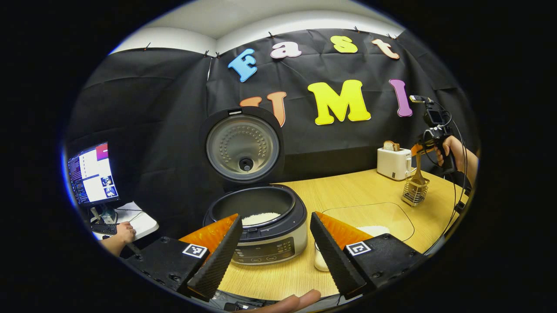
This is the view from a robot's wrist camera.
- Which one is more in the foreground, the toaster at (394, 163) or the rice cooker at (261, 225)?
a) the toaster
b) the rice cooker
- b
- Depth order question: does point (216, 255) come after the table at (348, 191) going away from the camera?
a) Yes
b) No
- b
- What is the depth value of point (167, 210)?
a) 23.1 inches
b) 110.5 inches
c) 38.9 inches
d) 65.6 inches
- a
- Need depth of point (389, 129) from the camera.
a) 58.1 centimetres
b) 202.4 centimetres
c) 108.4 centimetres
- a
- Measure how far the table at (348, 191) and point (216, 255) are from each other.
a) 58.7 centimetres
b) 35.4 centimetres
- a
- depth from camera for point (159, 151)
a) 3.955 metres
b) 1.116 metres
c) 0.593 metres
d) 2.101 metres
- c
